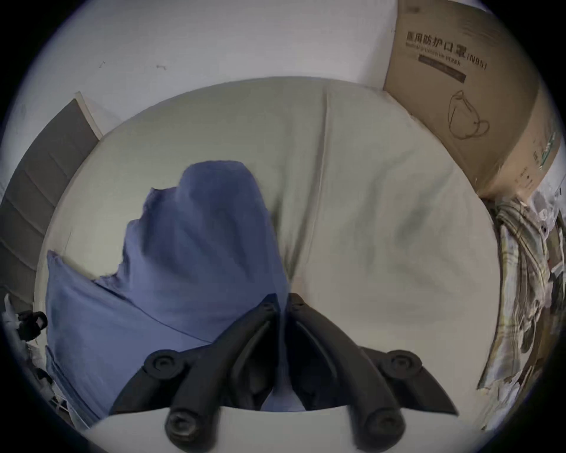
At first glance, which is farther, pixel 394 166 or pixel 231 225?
pixel 394 166

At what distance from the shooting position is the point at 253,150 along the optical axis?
0.213 meters

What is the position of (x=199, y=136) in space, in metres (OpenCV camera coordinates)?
(-0.148, -0.159, 0.244)

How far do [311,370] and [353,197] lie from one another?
0.532 ft

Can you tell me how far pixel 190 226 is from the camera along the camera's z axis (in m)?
0.160

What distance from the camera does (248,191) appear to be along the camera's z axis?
17.7 centimetres

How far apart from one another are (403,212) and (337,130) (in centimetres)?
17.0

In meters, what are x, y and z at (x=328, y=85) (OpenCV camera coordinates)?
(0.145, -0.452, 0.399)

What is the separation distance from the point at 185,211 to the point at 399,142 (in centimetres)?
36.3

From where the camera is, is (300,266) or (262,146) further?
(262,146)

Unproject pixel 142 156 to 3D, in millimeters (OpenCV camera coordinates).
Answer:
(-280, -140, 238)

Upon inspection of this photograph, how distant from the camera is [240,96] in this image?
1.126ft

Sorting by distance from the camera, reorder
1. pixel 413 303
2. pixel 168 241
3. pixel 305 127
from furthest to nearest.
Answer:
1. pixel 305 127
2. pixel 168 241
3. pixel 413 303

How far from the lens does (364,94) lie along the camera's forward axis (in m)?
0.376

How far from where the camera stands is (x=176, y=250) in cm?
14.9

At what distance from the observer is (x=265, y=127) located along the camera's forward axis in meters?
0.244

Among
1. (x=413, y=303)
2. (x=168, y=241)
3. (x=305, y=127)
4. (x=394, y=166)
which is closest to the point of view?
(x=413, y=303)

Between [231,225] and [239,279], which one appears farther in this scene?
[231,225]

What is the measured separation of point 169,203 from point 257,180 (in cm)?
11.4

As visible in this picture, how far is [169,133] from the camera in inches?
10.63

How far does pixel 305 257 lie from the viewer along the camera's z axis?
0.463 ft

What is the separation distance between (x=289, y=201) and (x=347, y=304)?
0.111 meters

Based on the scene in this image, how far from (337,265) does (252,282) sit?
2.90 inches
